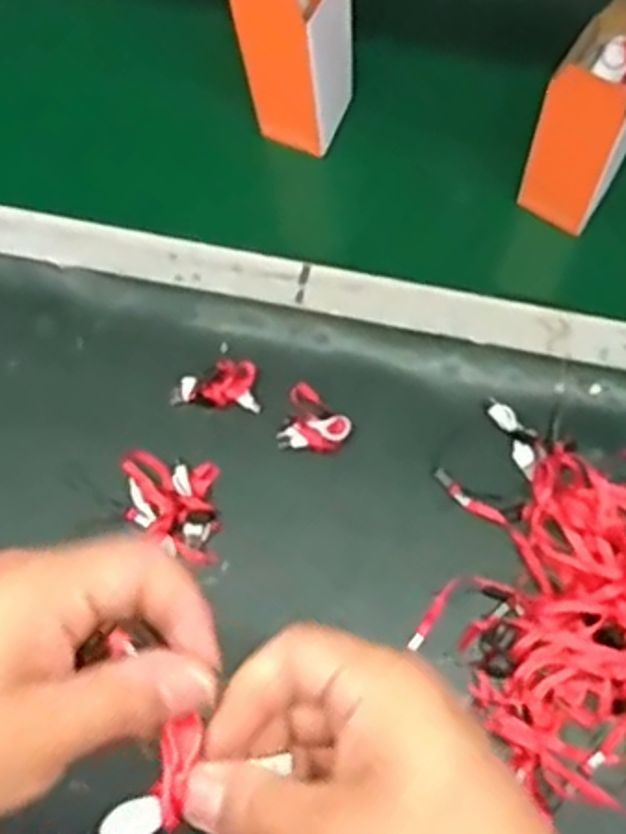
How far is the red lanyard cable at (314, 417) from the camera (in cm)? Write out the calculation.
Opposite edges: (290, 414), (352, 432)
Actual size ≈ 4.7 cm
Size in pixels = √((352 - 290)² + (432 - 414)²) = 65 px
Focal length ≈ 1040 px
Distance from the camera = focal length · actual size / size in pixels = 1040 · 4.7 / 65 = 75.2 cm
